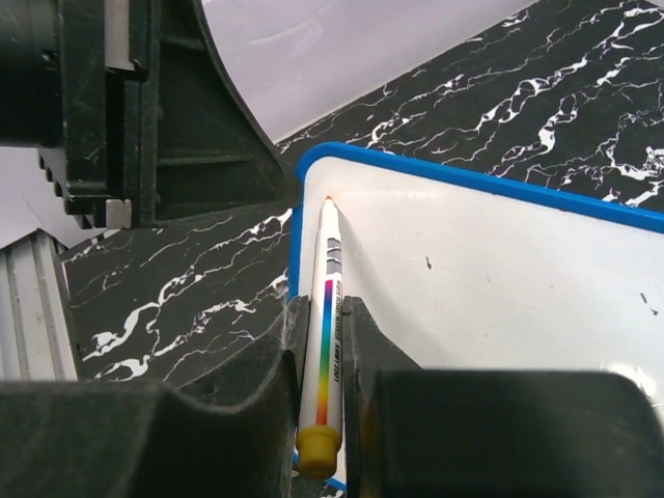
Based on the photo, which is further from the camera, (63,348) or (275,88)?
(275,88)

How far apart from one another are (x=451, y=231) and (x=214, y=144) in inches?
3.94

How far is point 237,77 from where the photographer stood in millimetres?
476

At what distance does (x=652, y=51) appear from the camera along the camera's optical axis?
45.6cm

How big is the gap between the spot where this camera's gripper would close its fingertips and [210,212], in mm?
67

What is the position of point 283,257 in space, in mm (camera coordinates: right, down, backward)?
(-43, 8, -412)

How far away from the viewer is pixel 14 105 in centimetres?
12.6

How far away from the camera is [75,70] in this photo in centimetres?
12.1

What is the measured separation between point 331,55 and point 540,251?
0.415 meters

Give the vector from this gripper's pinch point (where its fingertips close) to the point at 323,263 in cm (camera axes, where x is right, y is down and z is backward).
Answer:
(-0.1, -1.4, -1.3)

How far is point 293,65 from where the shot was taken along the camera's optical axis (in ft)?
1.631

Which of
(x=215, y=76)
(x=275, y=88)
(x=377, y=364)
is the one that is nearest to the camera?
(x=377, y=364)

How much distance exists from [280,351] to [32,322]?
445 millimetres

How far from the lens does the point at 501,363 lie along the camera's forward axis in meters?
0.184

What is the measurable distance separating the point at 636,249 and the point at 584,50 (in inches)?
16.77

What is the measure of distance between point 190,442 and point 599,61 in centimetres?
56.4

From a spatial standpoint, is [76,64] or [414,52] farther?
[414,52]

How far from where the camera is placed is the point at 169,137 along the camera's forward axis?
0.534ft

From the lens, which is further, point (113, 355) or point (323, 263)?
point (113, 355)

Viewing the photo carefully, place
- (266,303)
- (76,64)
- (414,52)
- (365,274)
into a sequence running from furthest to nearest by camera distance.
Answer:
(414,52) > (266,303) > (365,274) > (76,64)

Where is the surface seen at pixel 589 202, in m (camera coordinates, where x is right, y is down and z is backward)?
(0.092, -0.016, -0.156)

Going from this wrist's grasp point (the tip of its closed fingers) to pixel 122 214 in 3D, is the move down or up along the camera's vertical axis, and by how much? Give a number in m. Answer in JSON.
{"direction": "up", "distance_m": 0.030}

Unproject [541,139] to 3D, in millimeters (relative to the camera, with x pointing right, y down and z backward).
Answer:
(201, -105, -423)

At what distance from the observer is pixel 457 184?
176mm

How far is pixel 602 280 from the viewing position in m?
0.159

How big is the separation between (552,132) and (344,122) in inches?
8.31

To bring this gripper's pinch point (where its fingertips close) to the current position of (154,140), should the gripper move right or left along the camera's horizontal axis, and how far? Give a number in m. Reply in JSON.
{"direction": "left", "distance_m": 0.055}
